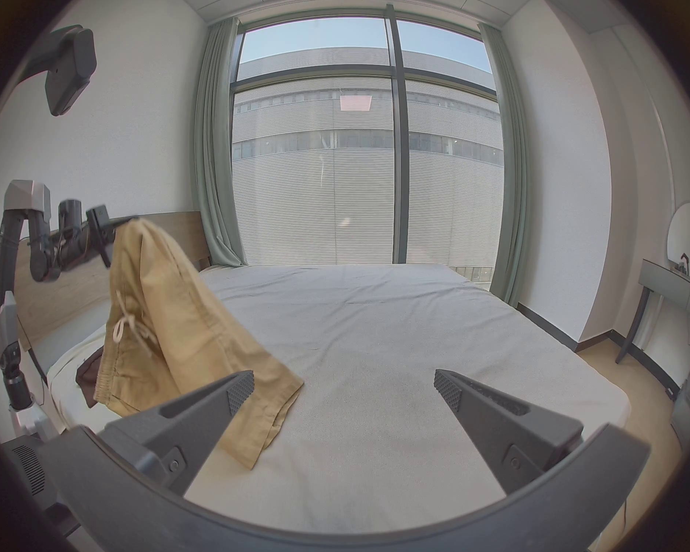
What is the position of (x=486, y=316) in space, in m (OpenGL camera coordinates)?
(0.570, -0.161, -0.654)

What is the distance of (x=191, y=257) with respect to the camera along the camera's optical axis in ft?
3.966

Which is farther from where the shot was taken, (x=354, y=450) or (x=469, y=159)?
(x=469, y=159)

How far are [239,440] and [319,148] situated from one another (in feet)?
5.619

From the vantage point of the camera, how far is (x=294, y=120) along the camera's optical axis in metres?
1.274

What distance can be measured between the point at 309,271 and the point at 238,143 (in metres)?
1.298

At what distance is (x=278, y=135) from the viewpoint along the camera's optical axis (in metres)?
1.310

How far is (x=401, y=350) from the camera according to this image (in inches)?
20.06

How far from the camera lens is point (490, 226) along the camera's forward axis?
1386 mm

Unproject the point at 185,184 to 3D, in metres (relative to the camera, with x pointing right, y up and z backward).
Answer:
(-1.272, 0.735, -1.153)

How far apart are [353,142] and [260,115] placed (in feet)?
2.809

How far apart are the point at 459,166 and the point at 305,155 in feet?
4.098

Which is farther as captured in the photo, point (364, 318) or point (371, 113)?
point (371, 113)

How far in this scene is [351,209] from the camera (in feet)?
4.890

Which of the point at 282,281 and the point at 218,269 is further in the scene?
the point at 218,269

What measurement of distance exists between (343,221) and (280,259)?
2.087ft

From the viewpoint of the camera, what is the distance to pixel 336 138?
52.16 inches

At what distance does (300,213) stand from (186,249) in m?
0.944

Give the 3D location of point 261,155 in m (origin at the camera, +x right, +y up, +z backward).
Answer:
(-0.698, 1.010, -1.354)

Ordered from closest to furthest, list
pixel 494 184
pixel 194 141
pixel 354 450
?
pixel 354 450 < pixel 194 141 < pixel 494 184

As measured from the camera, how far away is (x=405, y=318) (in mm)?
679

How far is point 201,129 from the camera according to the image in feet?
3.427

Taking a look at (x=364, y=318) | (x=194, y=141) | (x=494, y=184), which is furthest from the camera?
(x=494, y=184)
